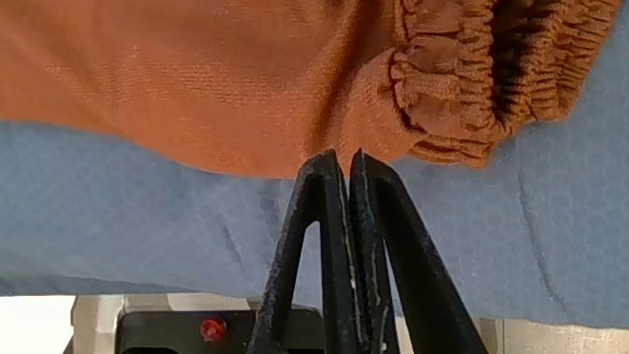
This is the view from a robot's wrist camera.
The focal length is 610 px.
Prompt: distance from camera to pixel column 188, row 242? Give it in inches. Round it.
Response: 12

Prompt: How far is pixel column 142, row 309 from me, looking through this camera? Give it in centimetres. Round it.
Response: 76

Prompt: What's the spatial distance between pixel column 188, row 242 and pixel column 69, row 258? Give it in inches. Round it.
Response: 4

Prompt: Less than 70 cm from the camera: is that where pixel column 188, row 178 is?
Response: Yes.

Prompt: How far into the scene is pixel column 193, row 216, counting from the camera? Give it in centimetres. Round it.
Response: 30

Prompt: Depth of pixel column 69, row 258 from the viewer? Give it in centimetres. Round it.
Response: 35

